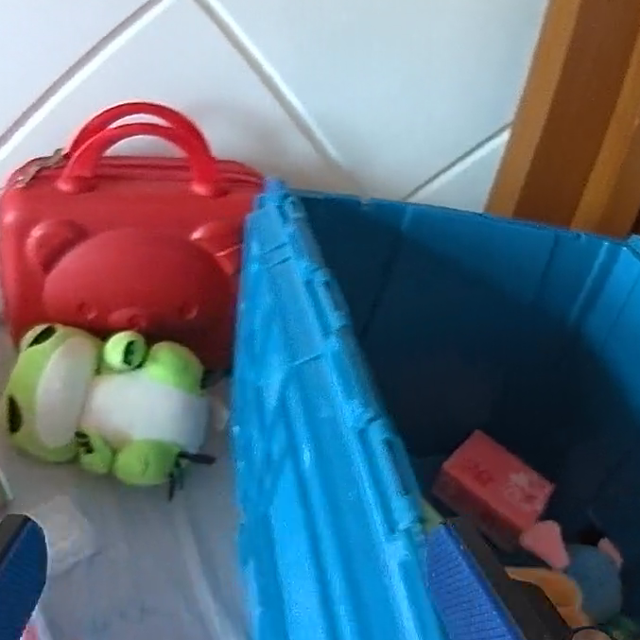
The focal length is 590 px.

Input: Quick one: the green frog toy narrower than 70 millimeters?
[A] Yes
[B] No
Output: B
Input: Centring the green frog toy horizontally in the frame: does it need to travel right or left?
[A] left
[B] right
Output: B
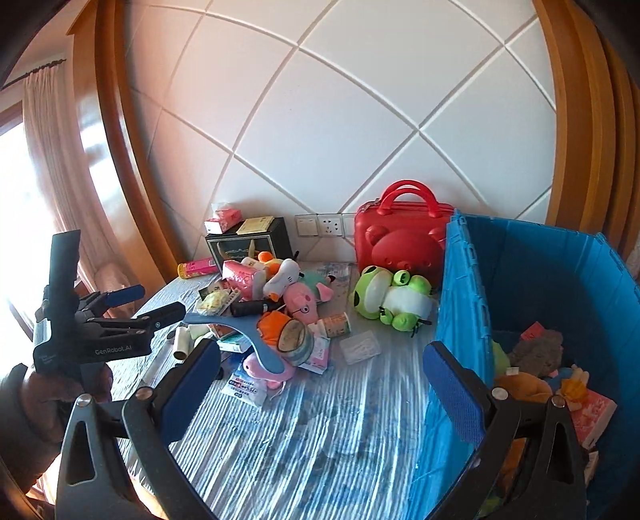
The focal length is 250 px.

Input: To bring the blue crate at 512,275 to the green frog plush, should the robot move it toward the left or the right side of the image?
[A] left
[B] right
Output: A
